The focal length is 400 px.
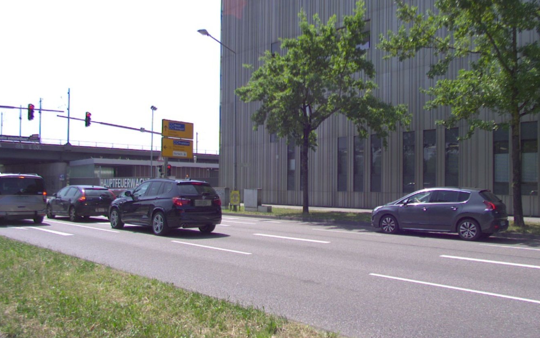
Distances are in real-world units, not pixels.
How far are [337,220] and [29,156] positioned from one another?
57.2 meters

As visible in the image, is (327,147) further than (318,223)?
Yes

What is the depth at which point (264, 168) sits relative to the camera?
32757mm

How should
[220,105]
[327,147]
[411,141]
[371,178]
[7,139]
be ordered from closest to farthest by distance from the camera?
[411,141] < [371,178] < [327,147] < [220,105] < [7,139]

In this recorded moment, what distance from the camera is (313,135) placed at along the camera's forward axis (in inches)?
991

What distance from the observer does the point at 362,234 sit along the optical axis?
13325 mm

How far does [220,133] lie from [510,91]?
86.1 feet

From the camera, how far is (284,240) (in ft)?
37.3

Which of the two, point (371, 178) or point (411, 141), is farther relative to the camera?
point (371, 178)

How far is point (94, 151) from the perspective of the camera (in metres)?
64.2

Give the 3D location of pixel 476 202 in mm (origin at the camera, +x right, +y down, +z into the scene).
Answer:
(6103, 957, 11585)

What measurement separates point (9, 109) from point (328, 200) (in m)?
19.6

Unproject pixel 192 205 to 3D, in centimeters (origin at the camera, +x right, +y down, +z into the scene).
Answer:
(-222, 103, 1177)

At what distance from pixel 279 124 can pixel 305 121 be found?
146 cm

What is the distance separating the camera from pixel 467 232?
38.5 feet

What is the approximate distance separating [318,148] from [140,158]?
49.1 m

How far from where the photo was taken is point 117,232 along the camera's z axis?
1300 centimetres

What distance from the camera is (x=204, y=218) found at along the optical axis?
11933 millimetres

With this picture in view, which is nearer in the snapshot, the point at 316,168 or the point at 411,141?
the point at 411,141

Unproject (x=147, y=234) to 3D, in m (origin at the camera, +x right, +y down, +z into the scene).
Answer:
(-3.73, 1.94, 12.59)

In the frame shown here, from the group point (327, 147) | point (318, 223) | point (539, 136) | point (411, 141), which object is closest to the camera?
point (318, 223)

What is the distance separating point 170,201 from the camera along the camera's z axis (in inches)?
461

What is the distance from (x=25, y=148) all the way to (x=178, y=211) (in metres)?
56.9
